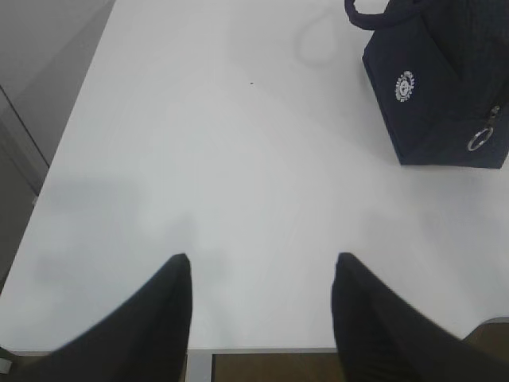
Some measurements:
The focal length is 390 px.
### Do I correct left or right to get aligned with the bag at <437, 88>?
right

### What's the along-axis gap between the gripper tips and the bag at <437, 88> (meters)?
0.260 metres

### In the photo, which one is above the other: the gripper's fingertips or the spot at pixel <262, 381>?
the gripper's fingertips

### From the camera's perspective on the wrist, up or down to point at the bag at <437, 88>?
up

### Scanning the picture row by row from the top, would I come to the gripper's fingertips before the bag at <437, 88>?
no

